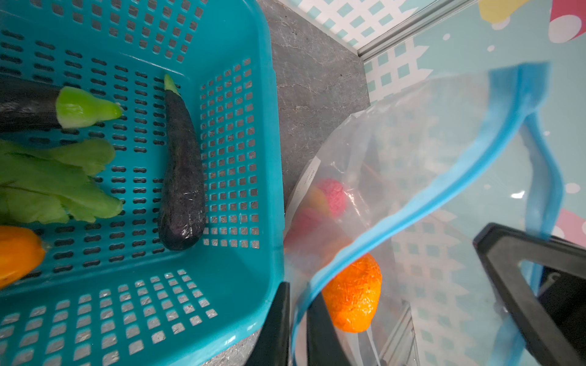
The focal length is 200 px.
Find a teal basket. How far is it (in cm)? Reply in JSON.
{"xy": [121, 301], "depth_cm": 14.7}
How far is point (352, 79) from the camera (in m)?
0.550
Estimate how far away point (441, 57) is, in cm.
52.5
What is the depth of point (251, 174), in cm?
18.5
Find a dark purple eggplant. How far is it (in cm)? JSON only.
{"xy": [182, 216], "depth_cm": 18.3}
